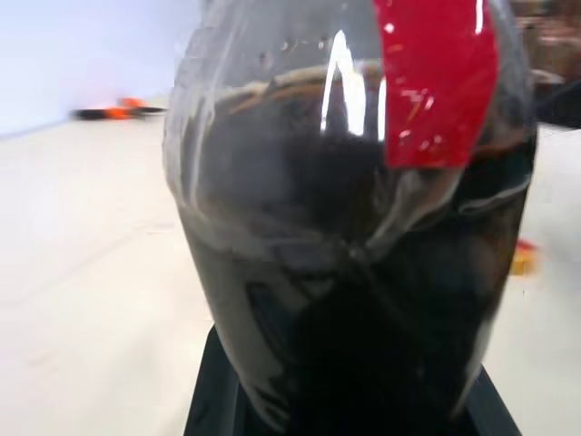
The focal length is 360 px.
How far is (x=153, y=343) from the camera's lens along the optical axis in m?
0.191

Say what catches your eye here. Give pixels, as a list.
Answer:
- drink [363,299]

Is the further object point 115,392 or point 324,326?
point 115,392

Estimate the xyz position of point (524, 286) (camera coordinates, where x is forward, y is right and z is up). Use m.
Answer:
(0.223, 0.148, -0.042)

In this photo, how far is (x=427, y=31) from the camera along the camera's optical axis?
12.3 cm

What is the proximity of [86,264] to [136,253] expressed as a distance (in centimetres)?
3.4

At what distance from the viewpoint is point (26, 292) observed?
22.8cm

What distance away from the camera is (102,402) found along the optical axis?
6.38 inches

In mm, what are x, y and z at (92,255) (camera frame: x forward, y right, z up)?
(261, -145, -27)

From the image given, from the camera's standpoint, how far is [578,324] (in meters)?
0.196

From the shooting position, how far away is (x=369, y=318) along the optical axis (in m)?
0.091

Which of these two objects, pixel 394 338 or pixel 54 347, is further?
pixel 54 347

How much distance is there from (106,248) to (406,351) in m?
0.253

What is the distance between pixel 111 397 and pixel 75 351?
0.040 metres

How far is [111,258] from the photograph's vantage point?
25.7 centimetres

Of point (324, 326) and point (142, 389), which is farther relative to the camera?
point (142, 389)

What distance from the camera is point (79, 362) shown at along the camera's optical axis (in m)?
0.181

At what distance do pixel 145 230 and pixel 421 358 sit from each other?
261mm
